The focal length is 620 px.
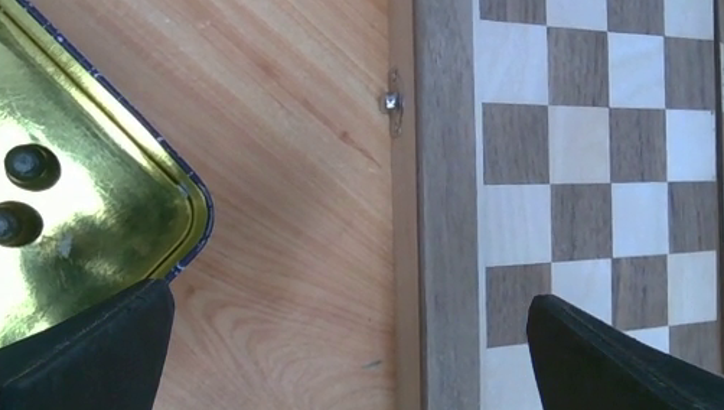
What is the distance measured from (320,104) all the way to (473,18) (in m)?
0.065

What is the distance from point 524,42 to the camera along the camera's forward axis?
0.242 meters

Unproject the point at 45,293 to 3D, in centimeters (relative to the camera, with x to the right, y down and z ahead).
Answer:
(-10.3, 2.9, 19.9)

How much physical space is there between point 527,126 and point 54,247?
6.88 inches

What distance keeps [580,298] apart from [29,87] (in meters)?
0.215

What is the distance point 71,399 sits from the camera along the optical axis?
97 millimetres

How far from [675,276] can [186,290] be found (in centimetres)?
20.2

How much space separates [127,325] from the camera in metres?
0.121

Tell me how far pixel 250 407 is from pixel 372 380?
49mm

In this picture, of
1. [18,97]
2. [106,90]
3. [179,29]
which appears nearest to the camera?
[106,90]

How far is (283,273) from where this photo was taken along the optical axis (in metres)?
0.231

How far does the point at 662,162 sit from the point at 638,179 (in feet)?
0.051

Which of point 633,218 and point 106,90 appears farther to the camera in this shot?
point 633,218

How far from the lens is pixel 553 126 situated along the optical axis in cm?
24.6

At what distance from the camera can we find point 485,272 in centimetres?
23.4

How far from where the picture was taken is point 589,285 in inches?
9.88

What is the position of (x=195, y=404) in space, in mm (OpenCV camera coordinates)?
(-60, 71, 219)

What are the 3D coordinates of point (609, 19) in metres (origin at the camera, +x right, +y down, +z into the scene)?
(0.100, -0.075, 0.256)

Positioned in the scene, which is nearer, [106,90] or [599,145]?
[106,90]

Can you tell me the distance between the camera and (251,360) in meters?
0.227

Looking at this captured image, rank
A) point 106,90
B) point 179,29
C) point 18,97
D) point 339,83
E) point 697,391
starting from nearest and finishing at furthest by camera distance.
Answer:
point 697,391
point 106,90
point 18,97
point 179,29
point 339,83

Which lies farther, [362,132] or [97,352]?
[362,132]

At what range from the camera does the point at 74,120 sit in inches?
8.04
